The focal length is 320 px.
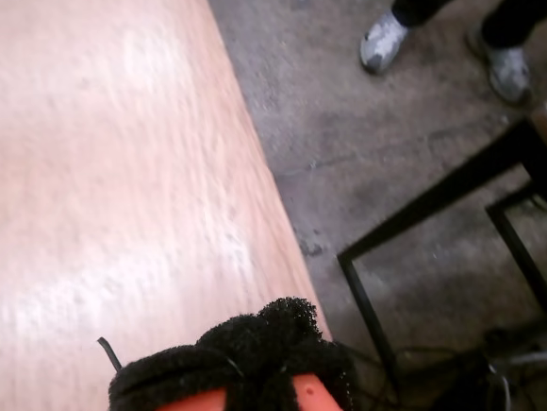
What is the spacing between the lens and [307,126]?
103.0 centimetres

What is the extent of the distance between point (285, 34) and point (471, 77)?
2.070 ft

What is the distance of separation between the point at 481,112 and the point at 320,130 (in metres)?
0.526

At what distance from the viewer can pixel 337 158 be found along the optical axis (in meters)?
1.007

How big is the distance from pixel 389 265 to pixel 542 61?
92.2cm

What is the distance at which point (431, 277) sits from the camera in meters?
0.945

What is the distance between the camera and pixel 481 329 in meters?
0.913

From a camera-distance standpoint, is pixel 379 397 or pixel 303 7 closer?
pixel 379 397

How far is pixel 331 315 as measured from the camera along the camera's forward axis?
88.7cm

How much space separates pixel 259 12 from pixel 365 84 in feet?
1.504

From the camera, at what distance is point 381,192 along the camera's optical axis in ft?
3.259

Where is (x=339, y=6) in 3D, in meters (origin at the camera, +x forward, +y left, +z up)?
(1.171, -0.230, 0.706)

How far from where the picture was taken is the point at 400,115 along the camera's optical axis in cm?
106.5

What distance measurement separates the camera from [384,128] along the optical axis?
104.8 cm

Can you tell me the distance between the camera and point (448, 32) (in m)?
1.170

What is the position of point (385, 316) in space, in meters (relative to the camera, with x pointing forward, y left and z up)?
(0.899, -0.295, -0.295)

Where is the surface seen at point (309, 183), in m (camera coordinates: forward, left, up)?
(0.982, -0.108, 0.065)

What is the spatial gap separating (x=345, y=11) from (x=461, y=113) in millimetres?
524

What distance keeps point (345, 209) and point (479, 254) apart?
388 millimetres
